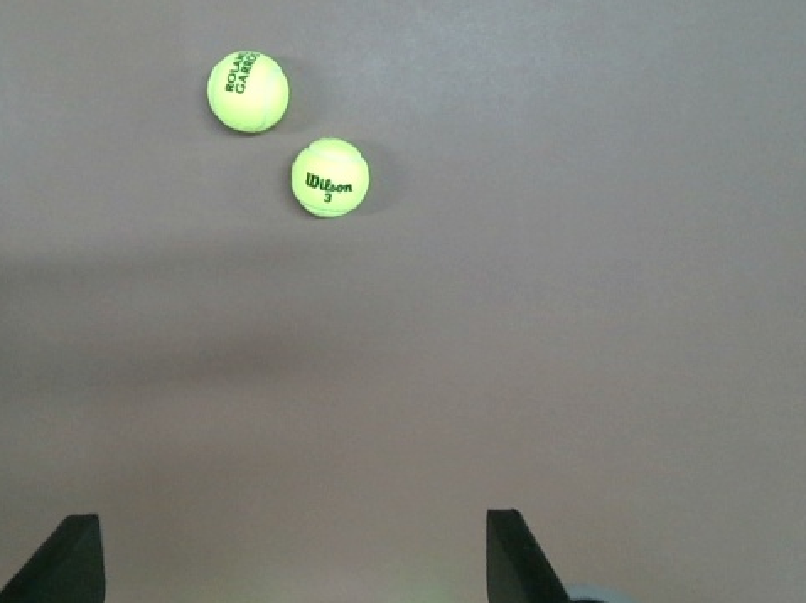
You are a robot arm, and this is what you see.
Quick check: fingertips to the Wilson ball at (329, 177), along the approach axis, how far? Still 0.40 m.
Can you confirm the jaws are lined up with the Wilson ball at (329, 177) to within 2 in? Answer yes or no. no
